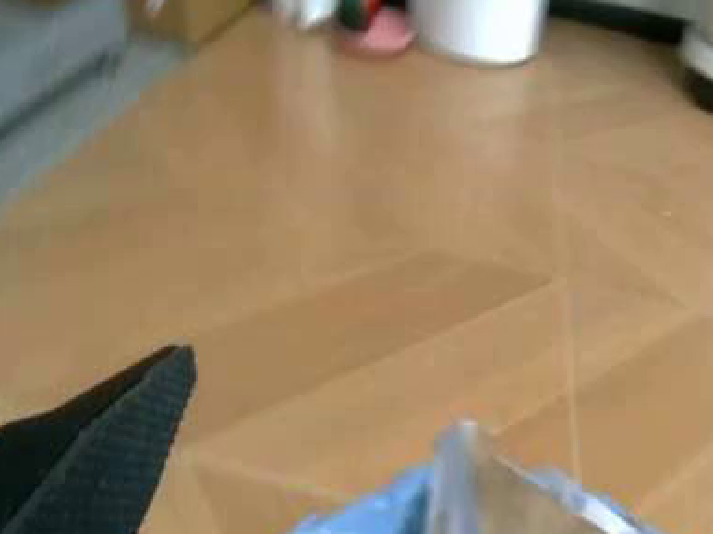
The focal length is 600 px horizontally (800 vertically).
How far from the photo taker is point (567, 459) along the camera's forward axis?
2.116ft

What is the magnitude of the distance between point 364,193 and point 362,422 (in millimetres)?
418

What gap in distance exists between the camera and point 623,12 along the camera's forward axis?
1.87m

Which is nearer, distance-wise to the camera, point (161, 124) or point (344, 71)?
point (161, 124)

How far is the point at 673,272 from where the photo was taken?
3.040ft

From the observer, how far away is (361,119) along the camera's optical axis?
4.041 feet

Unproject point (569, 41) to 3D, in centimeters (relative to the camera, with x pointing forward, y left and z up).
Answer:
(173.7, -62.6, 49.3)

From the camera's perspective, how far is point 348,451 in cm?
64.5

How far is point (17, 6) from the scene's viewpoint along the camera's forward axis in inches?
55.64

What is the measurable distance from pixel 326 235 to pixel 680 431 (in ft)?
1.76

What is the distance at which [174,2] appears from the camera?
4.417 ft

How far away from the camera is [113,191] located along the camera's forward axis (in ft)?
3.21

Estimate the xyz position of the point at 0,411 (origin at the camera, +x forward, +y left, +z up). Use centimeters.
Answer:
(66.6, 36.9, -11.5)

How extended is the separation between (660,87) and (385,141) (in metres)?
0.86

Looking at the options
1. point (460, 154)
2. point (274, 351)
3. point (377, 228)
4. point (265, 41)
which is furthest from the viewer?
point (265, 41)

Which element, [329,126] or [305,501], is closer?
[305,501]

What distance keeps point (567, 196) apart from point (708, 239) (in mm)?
256

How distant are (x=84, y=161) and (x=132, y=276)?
0.28 metres

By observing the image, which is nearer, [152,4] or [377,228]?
[377,228]

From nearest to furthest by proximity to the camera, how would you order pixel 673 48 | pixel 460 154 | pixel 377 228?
pixel 377 228 < pixel 460 154 < pixel 673 48

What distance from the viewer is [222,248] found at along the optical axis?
892 mm

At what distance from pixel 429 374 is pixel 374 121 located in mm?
590

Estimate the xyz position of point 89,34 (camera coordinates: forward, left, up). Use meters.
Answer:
(1.182, 0.477, 0.312)
